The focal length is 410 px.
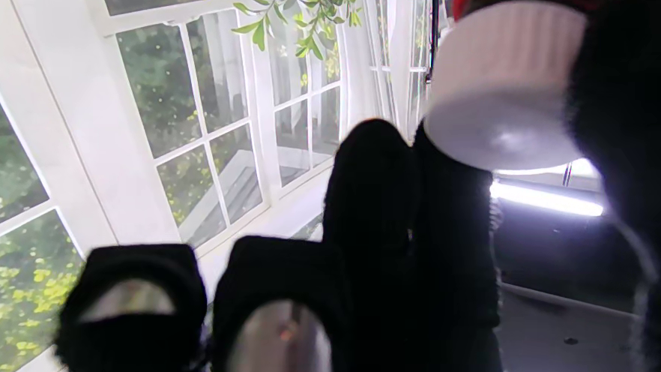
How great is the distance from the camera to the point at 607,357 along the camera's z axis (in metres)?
2.483

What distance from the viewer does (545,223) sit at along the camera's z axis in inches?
107.23

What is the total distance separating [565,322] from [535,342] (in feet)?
0.802

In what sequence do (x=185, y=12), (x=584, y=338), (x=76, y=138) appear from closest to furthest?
(x=76, y=138)
(x=185, y=12)
(x=584, y=338)

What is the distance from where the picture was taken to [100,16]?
43.8cm

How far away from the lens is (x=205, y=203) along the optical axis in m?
0.664

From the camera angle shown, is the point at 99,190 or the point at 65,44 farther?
the point at 99,190

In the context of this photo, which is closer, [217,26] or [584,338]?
[217,26]

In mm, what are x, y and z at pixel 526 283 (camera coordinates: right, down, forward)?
(1317, 662, 2777)

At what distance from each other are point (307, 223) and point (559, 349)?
7.588ft

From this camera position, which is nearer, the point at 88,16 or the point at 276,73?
the point at 88,16

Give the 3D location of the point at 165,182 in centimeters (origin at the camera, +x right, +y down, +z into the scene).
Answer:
(-23.6, -0.5, 57.6)

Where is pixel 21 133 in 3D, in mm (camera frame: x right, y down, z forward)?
(-309, -53, 399)

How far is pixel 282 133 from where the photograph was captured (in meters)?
0.800

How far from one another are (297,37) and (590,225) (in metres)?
2.550

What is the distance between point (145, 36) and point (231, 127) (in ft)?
0.686

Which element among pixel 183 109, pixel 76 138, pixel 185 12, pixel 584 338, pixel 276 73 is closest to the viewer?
pixel 76 138

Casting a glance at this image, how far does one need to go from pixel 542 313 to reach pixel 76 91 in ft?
9.577

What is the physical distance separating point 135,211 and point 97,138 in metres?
0.117

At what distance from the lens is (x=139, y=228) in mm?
557

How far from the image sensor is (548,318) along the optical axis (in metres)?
2.644

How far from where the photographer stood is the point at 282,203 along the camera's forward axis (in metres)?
0.869

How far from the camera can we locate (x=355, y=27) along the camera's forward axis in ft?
2.994
